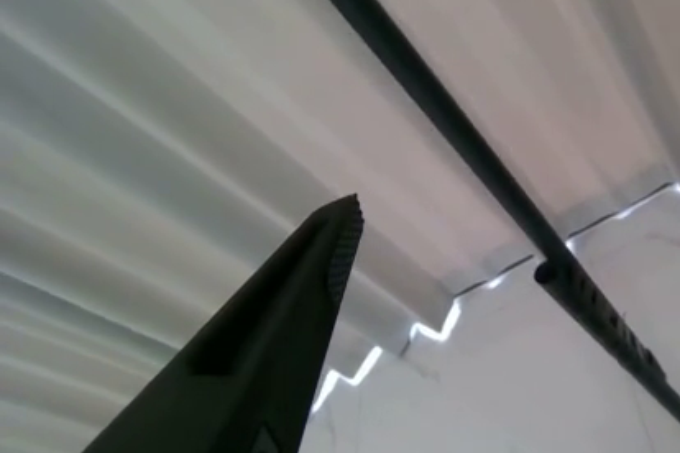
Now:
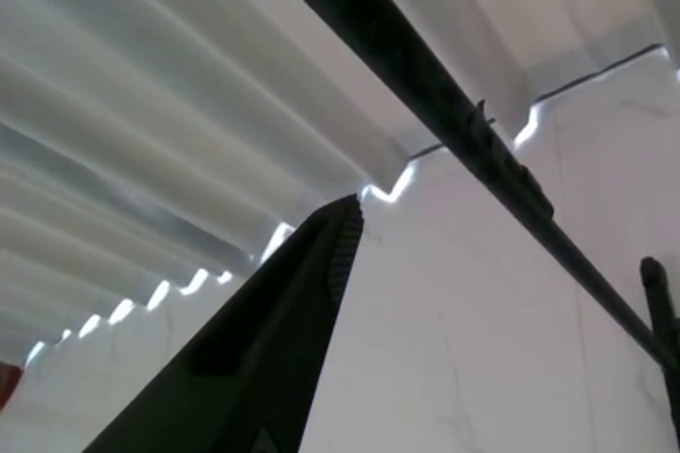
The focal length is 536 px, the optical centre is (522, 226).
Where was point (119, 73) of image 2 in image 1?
[205, 254]
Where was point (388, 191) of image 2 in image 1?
[438, 329]
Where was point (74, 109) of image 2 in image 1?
[159, 288]
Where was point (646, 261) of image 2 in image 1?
out of view
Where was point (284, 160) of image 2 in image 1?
[346, 312]
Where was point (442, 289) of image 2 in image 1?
[510, 423]
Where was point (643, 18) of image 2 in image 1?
[657, 165]
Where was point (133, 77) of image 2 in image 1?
[217, 257]
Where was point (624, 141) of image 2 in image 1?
[658, 271]
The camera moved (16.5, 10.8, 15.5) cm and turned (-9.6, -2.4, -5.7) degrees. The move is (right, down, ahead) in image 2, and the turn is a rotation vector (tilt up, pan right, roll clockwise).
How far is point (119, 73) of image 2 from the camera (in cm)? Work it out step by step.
Same point in image 1: (205, 254)
Lens distortion: too large to triangulate
Depth by eye: about 112.0 cm
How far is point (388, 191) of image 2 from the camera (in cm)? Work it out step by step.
Same point in image 1: (438, 329)
Lens distortion: small
With the camera's turn undone = (438, 329) rotated by (9.6, 2.4, 5.7) degrees = (457, 230)
Shift in x = 457 - 388 = 69 px
Pixels from centre = 457 - 522 = -65 px
Depth = (focal length * move right - pixels from centre * move ahead) / shift = (536 * 16.5 - (-65) * 15.5) / 69 = (8844 - (-1007.5)) / 69 = 9851.5 / 69 = 142.8 cm
